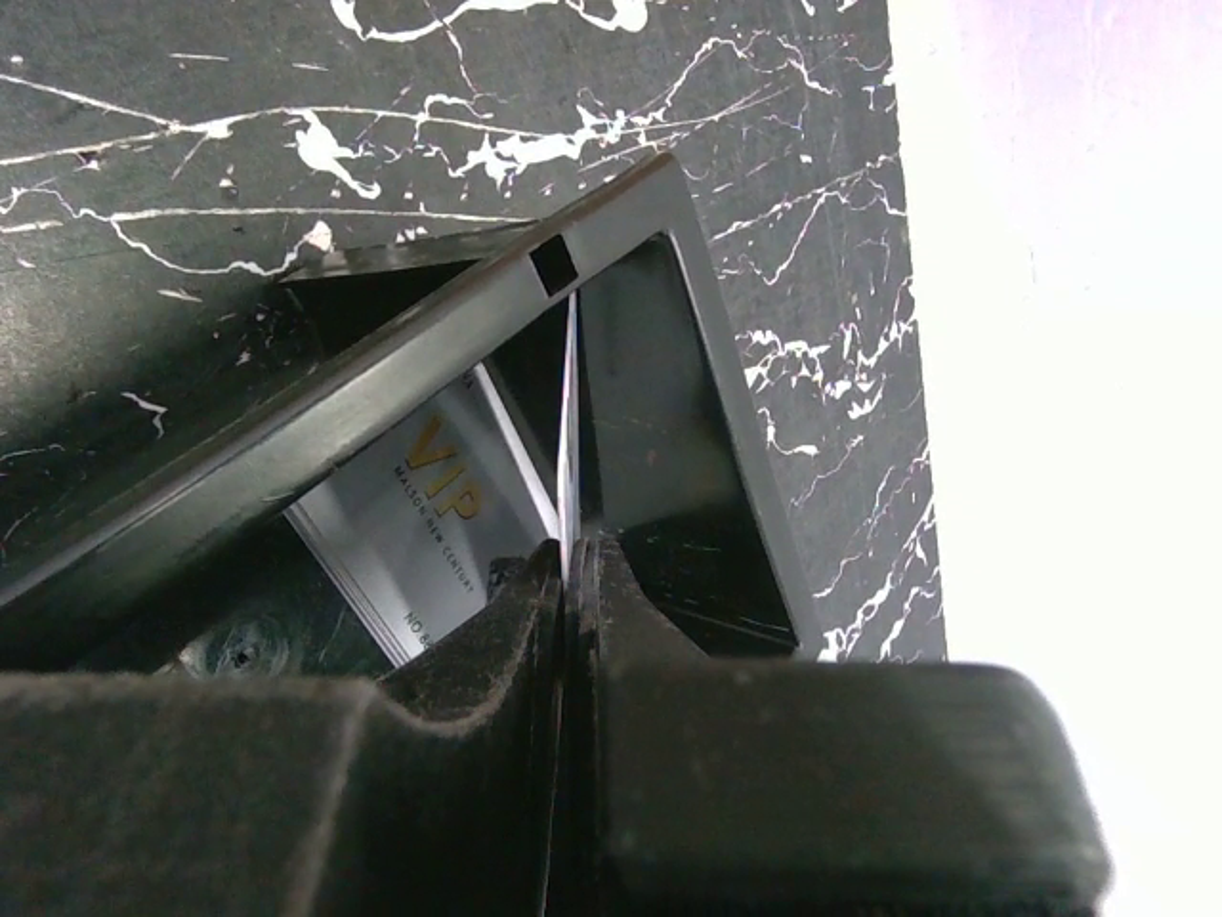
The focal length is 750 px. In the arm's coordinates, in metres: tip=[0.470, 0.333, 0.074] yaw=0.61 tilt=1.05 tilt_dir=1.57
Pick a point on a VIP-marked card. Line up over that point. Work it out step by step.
VIP-marked card: pixel (430, 516)
Spot straight below the gripper: (449, 525)
Gap right in the picture ≈ -0.005 m
Gap up in the picture ≈ 0.003 m
Picture right, in the arm's axes = (cos(yaw), sin(yaw)) = (cos(0.61), sin(0.61)) = (0.820, 0.573)
Picture up, in the arm's axes = (-sin(yaw), cos(yaw)) = (-0.573, 0.820)
Move = gap right × picture right + gap up × picture up = -0.005 × (0.820, 0.573) + 0.003 × (-0.573, 0.820) = (-0.006, 0.000) m
New position = tip + move = (0.470, 0.333) + (-0.006, 0.000) = (0.464, 0.333) m
Length of the move = √((-0.006)² + 0.000²) = 0.006 m
Lined up before the move (within 0.02 m)? 0.006 < 0.02, so yes
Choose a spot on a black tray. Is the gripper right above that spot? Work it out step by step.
Black tray: pixel (478, 325)
Spot straight below the gripper: (449, 525)
Gap right in the picture ≈ -0.042 m (as if seen from straight overhead; perspective puts the point's pixel right of the landing spot)
Gap up in the picture ≈ 0.039 m
Picture right, in the arm's axes = (cos(yaw), sin(yaw)) = (cos(0.61), sin(0.61)) = (0.820, 0.573)
Picture up, in the arm's axes = (-sin(yaw), cos(yaw)) = (-0.573, 0.820)
Move = gap right × picture right + gap up × picture up = -0.042 × (0.820, 0.573) + 0.039 × (-0.573, 0.820) = (-0.057, 0.008) m
New position = tip + move = (0.470, 0.333) + (-0.057, 0.008) = (0.413, 0.341) m
Length of the move = √((-0.057)² + 0.008²) = 0.058 m
Lined up (within 0.02 m)? 0.058 ≥ 0.02, so no
